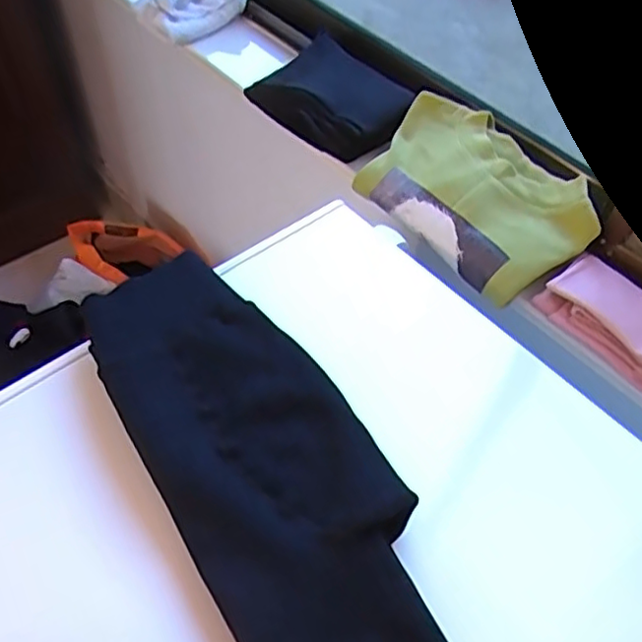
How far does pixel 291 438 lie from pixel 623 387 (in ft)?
1.32

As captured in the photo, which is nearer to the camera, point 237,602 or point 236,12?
point 237,602

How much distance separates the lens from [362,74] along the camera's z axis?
103.2 cm

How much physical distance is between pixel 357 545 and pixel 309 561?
4.0 cm

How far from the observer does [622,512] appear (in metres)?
1.23

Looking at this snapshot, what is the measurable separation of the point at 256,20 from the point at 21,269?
0.97 meters

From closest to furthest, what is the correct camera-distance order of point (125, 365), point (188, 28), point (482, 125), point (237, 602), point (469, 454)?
1. point (237, 602)
2. point (125, 365)
3. point (482, 125)
4. point (188, 28)
5. point (469, 454)

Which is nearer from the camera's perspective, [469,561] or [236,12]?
[236,12]

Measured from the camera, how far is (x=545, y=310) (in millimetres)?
753

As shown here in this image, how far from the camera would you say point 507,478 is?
1.32 meters

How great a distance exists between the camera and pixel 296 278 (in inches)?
34.97

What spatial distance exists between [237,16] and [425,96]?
52.4 centimetres

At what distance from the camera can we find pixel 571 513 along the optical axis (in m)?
1.28

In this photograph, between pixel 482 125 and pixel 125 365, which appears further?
pixel 482 125

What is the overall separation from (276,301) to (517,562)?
2.635 feet

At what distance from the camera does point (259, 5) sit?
49.12 inches

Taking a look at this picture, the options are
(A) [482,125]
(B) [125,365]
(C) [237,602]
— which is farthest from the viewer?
(A) [482,125]

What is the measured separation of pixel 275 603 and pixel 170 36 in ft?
3.13

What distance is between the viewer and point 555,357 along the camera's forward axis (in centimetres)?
76.0

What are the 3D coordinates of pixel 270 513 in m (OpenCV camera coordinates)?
(-0.042, 0.158, 0.526)

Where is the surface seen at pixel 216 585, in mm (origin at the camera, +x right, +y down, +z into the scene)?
(-80, 201, 486)

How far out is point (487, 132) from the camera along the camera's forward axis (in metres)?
0.84

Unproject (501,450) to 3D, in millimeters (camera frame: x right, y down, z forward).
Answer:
(369, 264, 1306)
